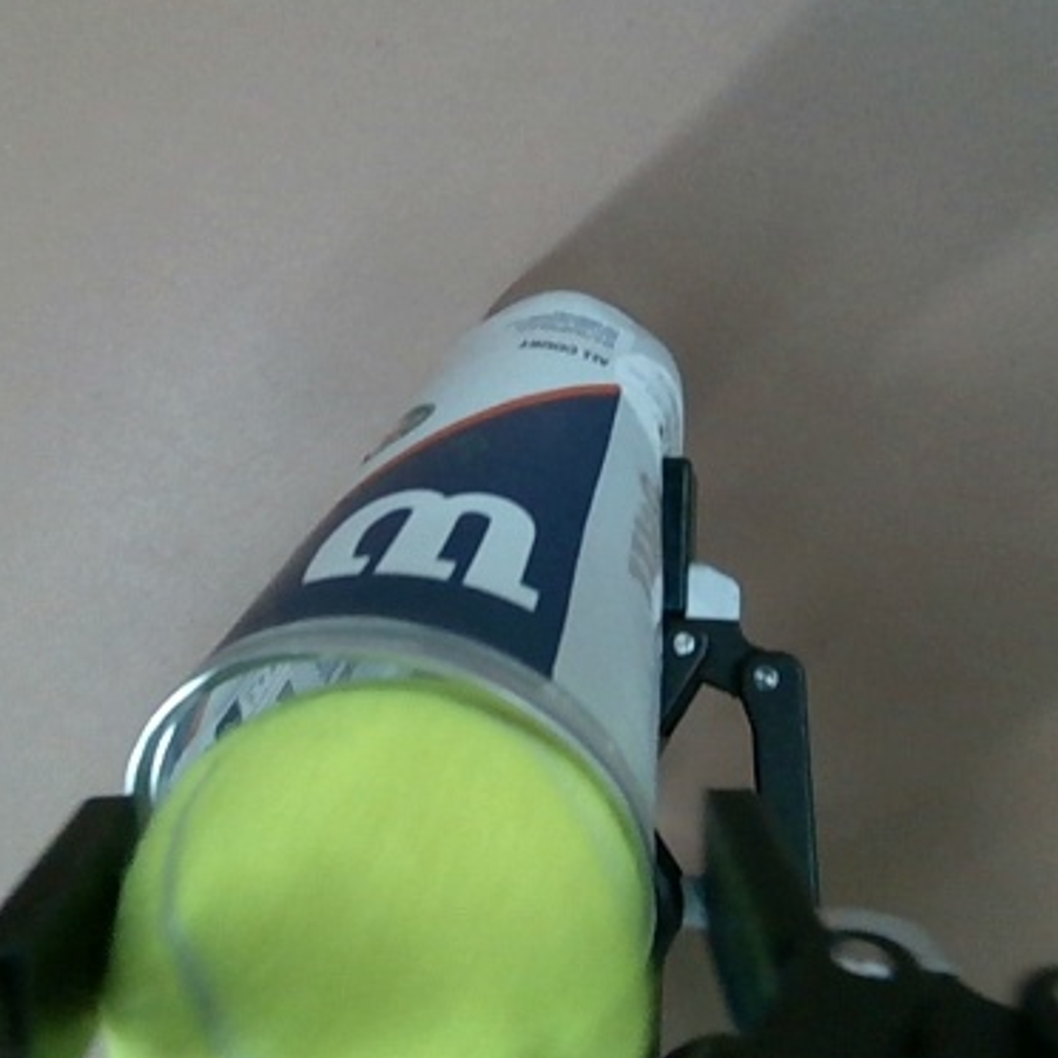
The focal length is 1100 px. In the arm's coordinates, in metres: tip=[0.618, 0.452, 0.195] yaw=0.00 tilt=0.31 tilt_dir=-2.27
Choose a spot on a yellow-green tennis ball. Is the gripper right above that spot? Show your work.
Yellow-green tennis ball: at (391, 902)
Going straight down, the gripper lands at: (581, 398)
Gap right in the image ≈ 0.008 m, after correcting for the viewing angle (in raw pixels, the point is left of the landing spot)
Gap up in the image ≈ 0.024 m, after correcting for the viewing angle (in raw pixels, the point is below the landing spot)
Image right, in the arm's axes = (cos(yaw), sin(yaw)) = (cos(0.00), sin(0.00)) = (1.000, 0.000)
Image up, in the arm's axes = (-sin(yaw), cos(yaw)) = (0.000, 1.000)
Move = gap right × image right + gap up × image up = 0.008 × (1.000, 0.000) + 0.024 × (0.000, 1.000) = (0.008, 0.024) m
New position = tip + move = (0.618, 0.452) + (0.008, 0.024) = (0.626, 0.476) m
Distance to move = √(0.008² + 0.024²) = 0.025 m
Lined up (within 0.02 m)? 0.025 ≥ 0.02, so no
